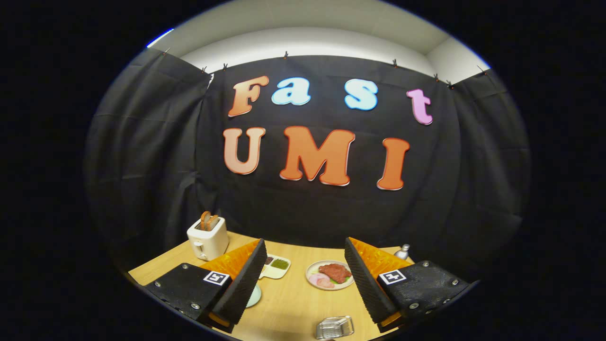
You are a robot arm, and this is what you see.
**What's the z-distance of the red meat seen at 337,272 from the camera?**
~19.1 inches.

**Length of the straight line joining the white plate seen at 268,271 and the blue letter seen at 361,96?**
~41.2 inches.

